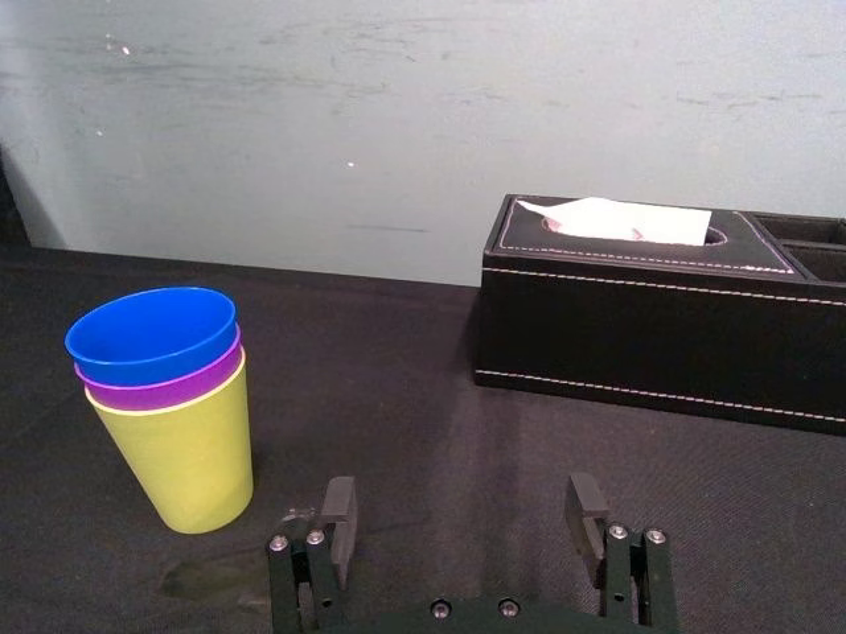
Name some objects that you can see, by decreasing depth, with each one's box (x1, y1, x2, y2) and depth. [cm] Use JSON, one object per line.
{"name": "white tissue", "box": [518, 197, 711, 246], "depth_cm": 33.7}
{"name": "black leather tissue box", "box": [475, 194, 846, 435], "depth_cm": 28.3}
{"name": "blue cup", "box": [65, 287, 237, 386], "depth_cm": 23.7}
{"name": "yellow cup", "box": [86, 351, 252, 534], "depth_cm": 21.6}
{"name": "purple cup", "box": [74, 326, 242, 411], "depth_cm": 20.0}

